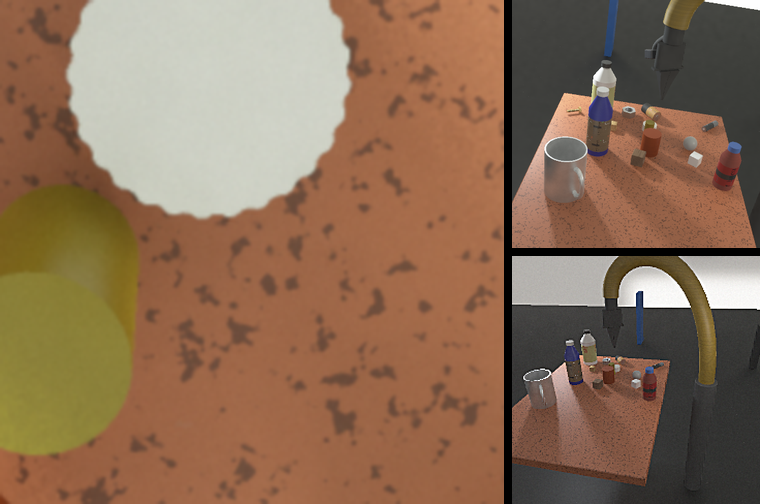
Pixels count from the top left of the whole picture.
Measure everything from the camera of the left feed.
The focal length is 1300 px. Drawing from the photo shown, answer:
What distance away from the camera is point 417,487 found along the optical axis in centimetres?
24.0

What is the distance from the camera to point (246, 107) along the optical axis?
198mm

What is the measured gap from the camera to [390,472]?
23.9 cm

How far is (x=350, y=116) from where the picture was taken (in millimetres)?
221

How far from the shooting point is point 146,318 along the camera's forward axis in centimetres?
22.8

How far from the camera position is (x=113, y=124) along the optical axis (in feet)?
0.646

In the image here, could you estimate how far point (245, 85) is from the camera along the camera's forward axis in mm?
197

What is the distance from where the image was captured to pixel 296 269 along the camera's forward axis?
0.227m
